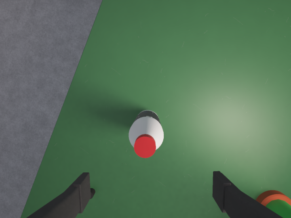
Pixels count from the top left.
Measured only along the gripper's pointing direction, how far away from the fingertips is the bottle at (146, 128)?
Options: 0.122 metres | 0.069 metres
0.122 metres
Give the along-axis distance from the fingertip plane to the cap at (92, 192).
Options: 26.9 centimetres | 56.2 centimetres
26.9 centimetres
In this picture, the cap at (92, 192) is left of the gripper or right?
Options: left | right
left
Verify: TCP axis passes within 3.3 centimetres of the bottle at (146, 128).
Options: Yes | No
Yes
